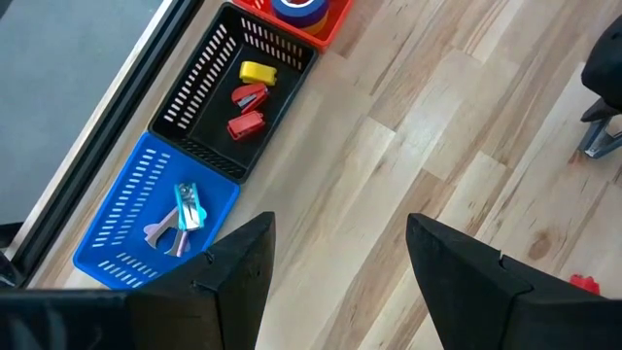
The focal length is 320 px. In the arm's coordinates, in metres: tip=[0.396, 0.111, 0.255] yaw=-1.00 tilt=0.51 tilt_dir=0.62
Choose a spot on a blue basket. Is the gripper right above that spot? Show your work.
Blue basket: pixel (115, 257)
Spot straight below the gripper: (329, 230)
Gap right in the picture ~ -0.235 m
Gap up in the picture ~ -0.030 m
Picture right, in the arm's axes = (cos(yaw), sin(yaw)) = (cos(-1.00), sin(-1.00)) = (0.540, -0.841)
Picture up, in the arm's axes = (-sin(yaw), cos(yaw)) = (0.841, 0.540)
Move = gap right * picture right + gap up * picture up = -0.235 * (0.540, -0.841) + (-0.030) * (0.841, 0.540) = (-0.152, 0.181) m
Target = tip + move = (0.396, 0.111) + (-0.152, 0.181) = (0.244, 0.292) m
Distance to move = sqrt((-0.152)**2 + 0.181**2) = 0.236 m
Lined up (within 0.02 m)? 0.236 >= 0.02, so no
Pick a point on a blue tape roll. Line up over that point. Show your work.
Blue tape roll: pixel (301, 15)
Spot straight below the gripper: (329, 230)
Gap right in the picture ~ -0.028 m
Gap up in the picture ~ 0.214 m
Picture right, in the arm's axes = (cos(yaw), sin(yaw)) = (cos(-1.00), sin(-1.00)) = (0.540, -0.841)
Picture up, in the arm's axes = (-sin(yaw), cos(yaw)) = (0.841, 0.540)
Move = gap right * picture right + gap up * picture up = -0.028 * (0.540, -0.841) + 0.214 * (0.841, 0.540) = (0.165, 0.139) m
Target = tip + move = (0.396, 0.111) + (0.165, 0.139) = (0.561, 0.250) m
Distance to move = sqrt(0.165**2 + 0.139**2) = 0.216 m
Lined up before moving (within 0.02 m)? 0.216 >= 0.02, so no
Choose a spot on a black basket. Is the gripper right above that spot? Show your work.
Black basket: pixel (240, 39)
Spot straight below the gripper: (329, 230)
Gap right in the picture ~ -0.101 m
Gap up in the picture ~ 0.216 m
Picture right, in the arm's axes = (cos(yaw), sin(yaw)) = (cos(-1.00), sin(-1.00)) = (0.540, -0.841)
Picture up, in the arm's axes = (-sin(yaw), cos(yaw)) = (0.841, 0.540)
Move = gap right * picture right + gap up * picture up = -0.101 * (0.540, -0.841) + 0.216 * (0.841, 0.540) = (0.127, 0.202) m
Target = tip + move = (0.396, 0.111) + (0.127, 0.202) = (0.523, 0.313) m
Distance to move = sqrt(0.127**2 + 0.202**2) = 0.239 m
Lined up (within 0.02 m)? 0.239 >= 0.02, so no
